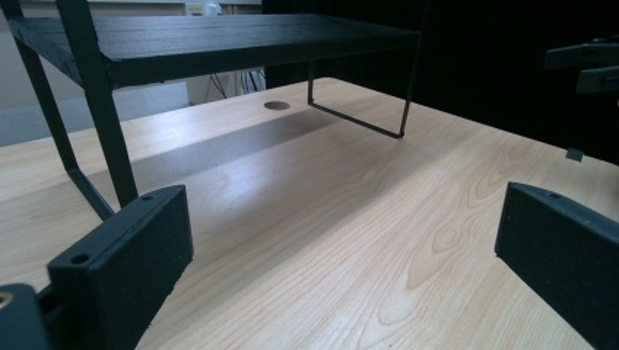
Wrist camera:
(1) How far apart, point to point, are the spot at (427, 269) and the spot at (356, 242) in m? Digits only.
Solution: 0.080
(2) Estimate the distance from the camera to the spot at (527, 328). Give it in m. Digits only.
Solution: 0.284
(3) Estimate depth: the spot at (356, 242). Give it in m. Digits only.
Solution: 0.365
